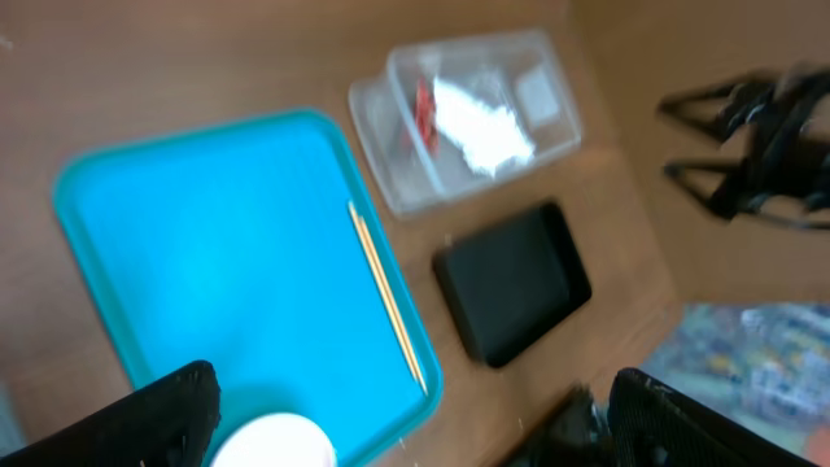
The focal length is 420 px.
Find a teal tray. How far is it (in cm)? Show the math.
Location: (202, 213)
Edges: (118, 354), (386, 242)
Apparent span = sqrt((386 - 118)**2 + (354 - 242)**2) = 290 px
True span ~ 30.1 cm
Distance from the camera = focal length * true span / apparent span = 420 * 30.1 / 290 = 43.6 cm
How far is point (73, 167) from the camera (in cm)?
38.9
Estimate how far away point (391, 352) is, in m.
0.53
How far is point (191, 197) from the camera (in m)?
0.44
